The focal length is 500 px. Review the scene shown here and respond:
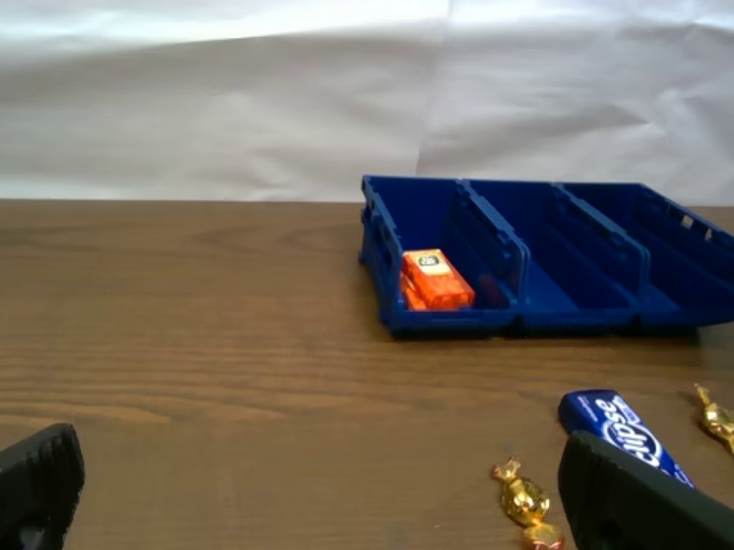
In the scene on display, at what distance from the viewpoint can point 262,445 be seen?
29.9 cm

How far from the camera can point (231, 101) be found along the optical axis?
54.0cm

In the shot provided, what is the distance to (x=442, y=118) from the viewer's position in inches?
23.48

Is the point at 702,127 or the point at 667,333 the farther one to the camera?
the point at 702,127

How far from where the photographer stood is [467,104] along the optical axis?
0.594 metres

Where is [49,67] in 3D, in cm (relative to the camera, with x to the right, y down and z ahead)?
(-33.8, -22.1, 49.0)

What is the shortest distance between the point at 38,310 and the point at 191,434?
193 mm

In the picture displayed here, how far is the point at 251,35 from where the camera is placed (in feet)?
1.670

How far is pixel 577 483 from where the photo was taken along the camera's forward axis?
0.091 meters

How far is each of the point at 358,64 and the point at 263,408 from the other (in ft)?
1.283

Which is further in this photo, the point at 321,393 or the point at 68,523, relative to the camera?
the point at 321,393

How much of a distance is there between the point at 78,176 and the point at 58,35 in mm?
153

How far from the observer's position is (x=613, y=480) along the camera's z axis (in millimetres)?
81

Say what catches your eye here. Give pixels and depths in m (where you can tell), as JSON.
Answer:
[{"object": "blue bar", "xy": [620, 433]}, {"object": "orange candy", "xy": [435, 281], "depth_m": 0.400}, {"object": "tray", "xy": [445, 318], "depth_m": 0.391}]

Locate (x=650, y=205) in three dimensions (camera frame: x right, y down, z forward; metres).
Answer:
(0.277, -0.069, 0.521)

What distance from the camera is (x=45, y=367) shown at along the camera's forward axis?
0.327m

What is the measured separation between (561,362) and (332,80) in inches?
14.58

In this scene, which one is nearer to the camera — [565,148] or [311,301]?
[311,301]
